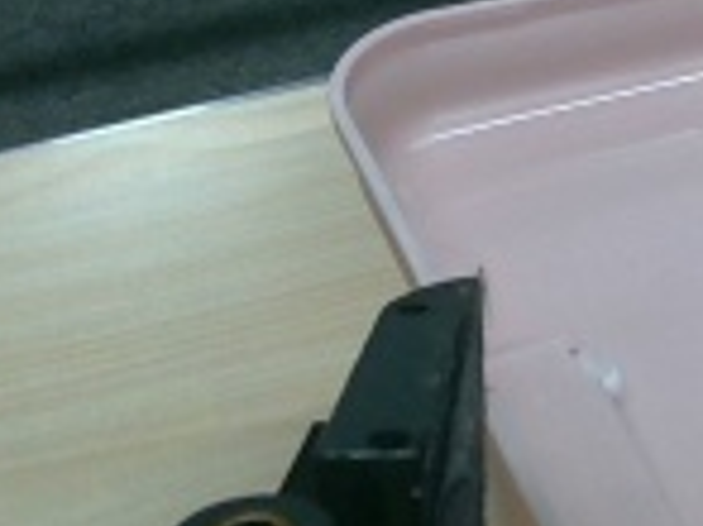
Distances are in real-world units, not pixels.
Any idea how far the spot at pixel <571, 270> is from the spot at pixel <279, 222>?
13.4 cm
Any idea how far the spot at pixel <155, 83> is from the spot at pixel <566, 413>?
119.0 cm
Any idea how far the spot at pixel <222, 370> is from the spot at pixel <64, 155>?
9.2 cm
